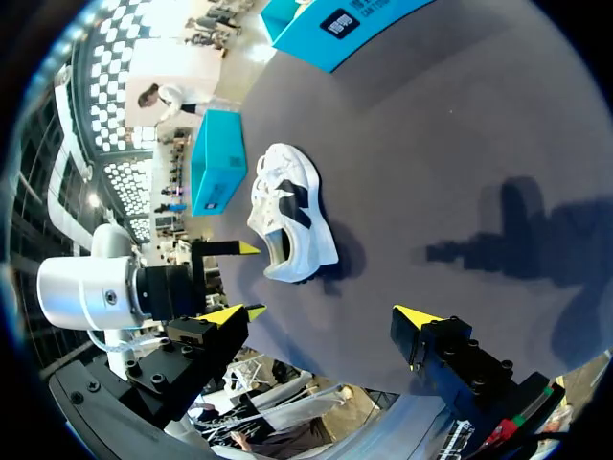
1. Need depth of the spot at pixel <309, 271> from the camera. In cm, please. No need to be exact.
34 cm
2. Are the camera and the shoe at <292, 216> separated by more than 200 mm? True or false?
true
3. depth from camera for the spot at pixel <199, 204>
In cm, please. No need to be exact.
70 cm
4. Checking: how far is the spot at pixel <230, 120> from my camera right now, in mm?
613 mm
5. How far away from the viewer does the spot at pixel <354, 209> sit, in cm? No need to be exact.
32 cm
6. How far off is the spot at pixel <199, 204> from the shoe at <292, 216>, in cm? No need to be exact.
58 cm
